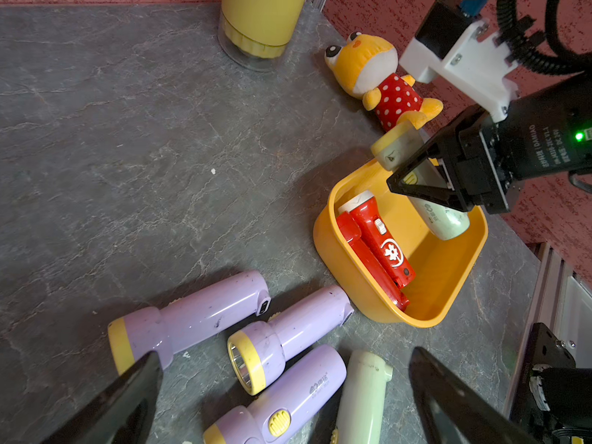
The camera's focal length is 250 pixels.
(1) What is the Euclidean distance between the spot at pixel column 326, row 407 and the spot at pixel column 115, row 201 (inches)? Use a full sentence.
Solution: The Euclidean distance from the spot at pixel column 326, row 407 to the spot at pixel column 115, row 201 measures 10.7 in.
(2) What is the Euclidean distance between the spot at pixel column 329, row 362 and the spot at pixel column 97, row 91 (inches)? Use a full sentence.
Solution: The Euclidean distance from the spot at pixel column 329, row 362 to the spot at pixel column 97, row 91 measures 14.3 in.
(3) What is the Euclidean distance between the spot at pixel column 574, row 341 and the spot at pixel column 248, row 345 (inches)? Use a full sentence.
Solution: The Euclidean distance from the spot at pixel column 574, row 341 to the spot at pixel column 248, row 345 measures 21.8 in.
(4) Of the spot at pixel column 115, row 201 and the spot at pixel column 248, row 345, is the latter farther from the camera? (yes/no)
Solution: no
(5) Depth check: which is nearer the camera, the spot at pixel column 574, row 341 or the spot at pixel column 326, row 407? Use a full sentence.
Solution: Between the spot at pixel column 574, row 341 and the spot at pixel column 326, row 407, the lens is nearest to the spot at pixel column 326, row 407.
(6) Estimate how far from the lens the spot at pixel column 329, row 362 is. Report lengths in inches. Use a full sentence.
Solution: The spot at pixel column 329, row 362 appears at a camera distance of 8.5 in.
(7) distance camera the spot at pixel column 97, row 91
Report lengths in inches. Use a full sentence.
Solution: From the viewpoint of this photo, the spot at pixel column 97, row 91 is 10.8 in away.
